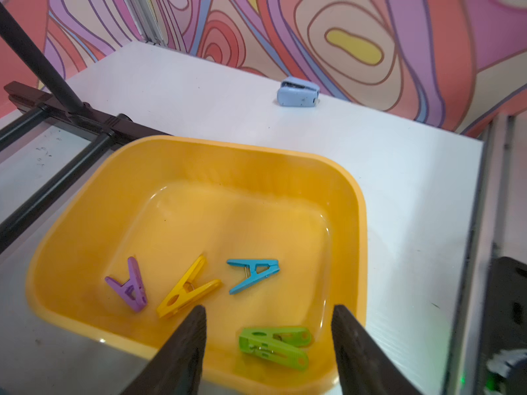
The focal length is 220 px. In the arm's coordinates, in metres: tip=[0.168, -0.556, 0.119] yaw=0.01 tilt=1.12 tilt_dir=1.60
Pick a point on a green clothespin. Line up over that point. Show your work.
Green clothespin: pixel (270, 343)
Going straight down, the gripper lands at: (274, 342)
Error right in the picture ≈ -0.004 m
Error up in the picture ≈ -0.001 m
Picture right, in the arm's axes = (cos(yaw), sin(yaw)) = (cos(0.01), sin(0.01)) = (1.000, 0.010)
Picture up, in the arm's axes = (-sin(yaw), cos(yaw)) = (-0.010, 1.000)
Move = error right × picture right + error up × picture up = -0.004 × (1.000, 0.010) + (-0.001) × (-0.010, 1.000) = (-0.004, -0.001) m
New position = tip + move = (0.168, -0.556) + (-0.004, -0.001) = (0.164, -0.557) m
Distance to move = √((-0.004)² + (-0.001)²) = 0.004 m
Lined up before the move (within 0.02 m)? 0.004 < 0.02, so yes
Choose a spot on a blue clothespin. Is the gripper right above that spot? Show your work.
Blue clothespin: pixel (250, 264)
Going straight down, the gripper lands at: (274, 342)
Error right in the picture ≈ -0.021 m
Error up in the picture ≈ 0.058 m
Picture right, in the arm's axes = (cos(yaw), sin(yaw)) = (cos(0.01), sin(0.01)) = (1.000, 0.010)
Picture up, in the arm's axes = (-sin(yaw), cos(yaw)) = (-0.010, 1.000)
Move = error right × picture right + error up × picture up = -0.021 × (1.000, 0.010) + 0.058 × (-0.010, 1.000) = (-0.022, 0.058) m
New position = tip + move = (0.168, -0.556) + (-0.022, 0.058) = (0.146, -0.498) m
Distance to move = √((-0.022)² + 0.058²) = 0.062 m
Lined up (within 0.02 m)? 0.062 ≥ 0.02, so no
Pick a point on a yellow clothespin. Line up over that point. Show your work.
Yellow clothespin: pixel (184, 294)
Going straight down, the gripper lands at: (274, 342)
Error right in the picture ≈ -0.079 m
Error up in the picture ≈ 0.035 m
Picture right, in the arm's axes = (cos(yaw), sin(yaw)) = (cos(0.01), sin(0.01)) = (1.000, 0.010)
Picture up, in the arm's axes = (-sin(yaw), cos(yaw)) = (-0.010, 1.000)
Move = error right × picture right + error up × picture up = -0.079 × (1.000, 0.010) + 0.035 × (-0.010, 1.000) = (-0.079, 0.034) m
New position = tip + move = (0.168, -0.556) + (-0.079, 0.034) = (0.089, -0.522) m
Distance to move = √((-0.079)² + 0.034²) = 0.086 m
Lined up before the move (within 0.02 m)? 0.086 ≥ 0.02, so no
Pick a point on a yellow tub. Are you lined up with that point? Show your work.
Yellow tub: pixel (178, 199)
Going straight down, the gripper lands at: (274, 342)
Error right in the picture ≈ -0.112 m
Error up in the picture ≈ 0.136 m
Picture right, in the arm's axes = (cos(yaw), sin(yaw)) = (cos(0.01), sin(0.01)) = (1.000, 0.010)
Picture up, in the arm's axes = (-sin(yaw), cos(yaw)) = (-0.010, 1.000)
Move = error right × picture right + error up × picture up = -0.112 × (1.000, 0.010) + 0.136 × (-0.010, 1.000) = (-0.113, 0.135) m
New position = tip + move = (0.168, -0.556) + (-0.113, 0.135) = (0.055, -0.421) m
Distance to move = √((-0.113)² + 0.135²) = 0.176 m
Lined up (within 0.02 m)? 0.176 ≥ 0.02, so no
